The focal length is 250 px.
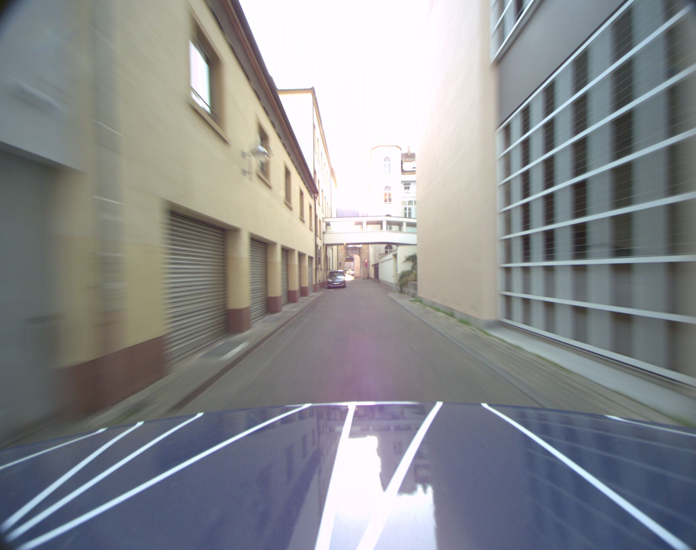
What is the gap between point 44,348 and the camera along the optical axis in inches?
108

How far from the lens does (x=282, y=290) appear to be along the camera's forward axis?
1265 centimetres

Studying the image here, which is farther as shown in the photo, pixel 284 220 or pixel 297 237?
pixel 297 237

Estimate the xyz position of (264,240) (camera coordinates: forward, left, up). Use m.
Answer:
(8.83, 2.86, 1.20)

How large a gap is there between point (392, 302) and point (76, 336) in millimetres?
11861

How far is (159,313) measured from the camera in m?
4.11

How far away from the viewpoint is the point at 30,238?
2657 millimetres

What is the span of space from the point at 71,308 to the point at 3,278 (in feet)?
1.79

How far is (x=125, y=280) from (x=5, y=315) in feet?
3.56

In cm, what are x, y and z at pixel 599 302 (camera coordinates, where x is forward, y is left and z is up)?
(322, -326, -36)

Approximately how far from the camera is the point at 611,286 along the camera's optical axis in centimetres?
319

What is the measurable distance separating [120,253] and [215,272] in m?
3.29

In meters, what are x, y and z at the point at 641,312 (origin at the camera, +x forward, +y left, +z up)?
(2.83, -3.35, -0.43)

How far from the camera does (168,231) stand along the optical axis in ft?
15.9

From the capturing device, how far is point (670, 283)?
2.56 metres

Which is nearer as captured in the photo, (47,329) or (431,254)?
(47,329)

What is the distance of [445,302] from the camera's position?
8.04 meters

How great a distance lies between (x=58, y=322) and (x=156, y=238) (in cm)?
164

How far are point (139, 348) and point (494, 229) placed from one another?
22.3 feet

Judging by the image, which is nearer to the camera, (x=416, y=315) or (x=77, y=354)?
(x=77, y=354)

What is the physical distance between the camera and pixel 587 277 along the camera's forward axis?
351 centimetres

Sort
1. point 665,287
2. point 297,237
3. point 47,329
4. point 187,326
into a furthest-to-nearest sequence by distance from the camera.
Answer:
point 297,237, point 187,326, point 47,329, point 665,287

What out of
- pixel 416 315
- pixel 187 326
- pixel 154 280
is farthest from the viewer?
pixel 416 315
